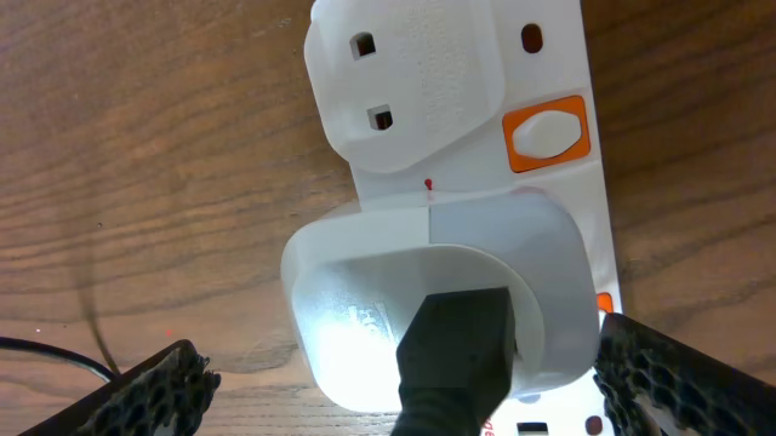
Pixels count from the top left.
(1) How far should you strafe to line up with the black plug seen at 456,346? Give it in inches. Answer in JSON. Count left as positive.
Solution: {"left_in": -0.4}
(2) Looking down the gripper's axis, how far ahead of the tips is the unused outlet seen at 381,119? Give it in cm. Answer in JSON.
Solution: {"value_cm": 3.6}
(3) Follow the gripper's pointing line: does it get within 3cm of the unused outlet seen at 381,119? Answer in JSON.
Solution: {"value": false}
